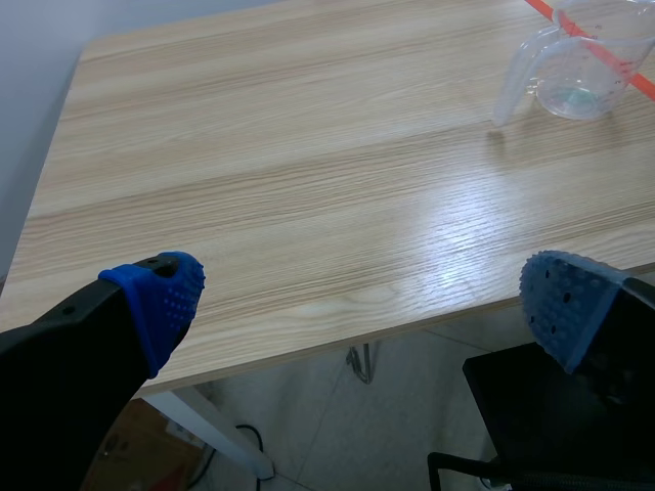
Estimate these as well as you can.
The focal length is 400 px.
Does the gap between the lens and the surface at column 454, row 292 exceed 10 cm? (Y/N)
Y.
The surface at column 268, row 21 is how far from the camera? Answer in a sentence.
Its depth is about 60.3 cm.
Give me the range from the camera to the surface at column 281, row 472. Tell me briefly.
97.8 cm or so.
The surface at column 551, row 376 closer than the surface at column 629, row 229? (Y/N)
N.
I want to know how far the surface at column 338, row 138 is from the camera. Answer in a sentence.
It's 42.7 cm away.
